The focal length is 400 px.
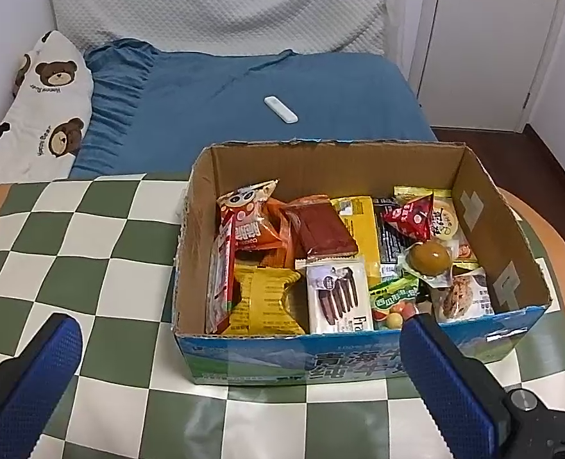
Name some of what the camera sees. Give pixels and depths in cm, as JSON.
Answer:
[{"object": "yellow crinkly bag", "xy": [265, 302], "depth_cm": 36.4}, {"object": "open cardboard box", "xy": [355, 347], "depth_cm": 29.0}, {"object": "flat red-brown packet", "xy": [323, 229], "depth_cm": 41.7}, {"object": "white biscuit pack", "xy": [337, 297], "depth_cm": 37.2}, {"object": "checkered bench", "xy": [108, 279], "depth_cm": 40.9}, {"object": "small red triangular pouch", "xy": [413, 215], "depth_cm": 41.2}]

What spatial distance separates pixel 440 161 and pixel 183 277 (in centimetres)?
33.7

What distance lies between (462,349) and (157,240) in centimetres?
35.1

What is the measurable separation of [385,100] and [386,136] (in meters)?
0.207

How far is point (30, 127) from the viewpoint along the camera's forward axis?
1.005m

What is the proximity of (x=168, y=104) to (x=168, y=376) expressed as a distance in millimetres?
1085

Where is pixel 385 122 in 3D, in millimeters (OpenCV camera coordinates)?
(341, -342, 1231)

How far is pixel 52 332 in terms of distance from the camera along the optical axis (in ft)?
0.294

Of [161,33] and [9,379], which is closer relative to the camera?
[9,379]

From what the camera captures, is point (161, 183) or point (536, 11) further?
point (536, 11)

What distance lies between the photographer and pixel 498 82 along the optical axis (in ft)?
5.989

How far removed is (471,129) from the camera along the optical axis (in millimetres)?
2062

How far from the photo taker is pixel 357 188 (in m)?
0.480

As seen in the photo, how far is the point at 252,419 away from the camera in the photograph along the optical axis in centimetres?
33.7

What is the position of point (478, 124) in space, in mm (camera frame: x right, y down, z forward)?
(1158, -583, 2042)

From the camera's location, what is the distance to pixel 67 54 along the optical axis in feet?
3.802

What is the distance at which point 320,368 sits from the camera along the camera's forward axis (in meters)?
0.322

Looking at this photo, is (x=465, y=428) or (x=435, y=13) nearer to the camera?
(x=465, y=428)
